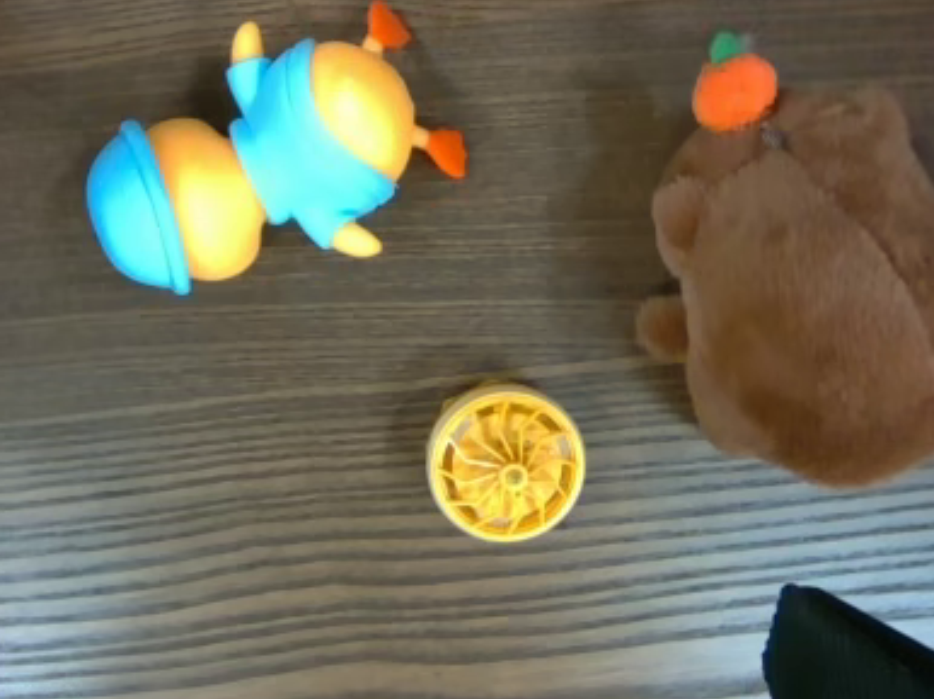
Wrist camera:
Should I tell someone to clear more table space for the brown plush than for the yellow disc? Yes.
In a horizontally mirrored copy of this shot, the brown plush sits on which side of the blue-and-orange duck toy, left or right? Left.
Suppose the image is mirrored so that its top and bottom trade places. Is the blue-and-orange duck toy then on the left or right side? Left.
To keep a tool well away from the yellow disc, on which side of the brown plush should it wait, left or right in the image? Right.
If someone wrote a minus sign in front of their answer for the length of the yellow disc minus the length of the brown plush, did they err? No.
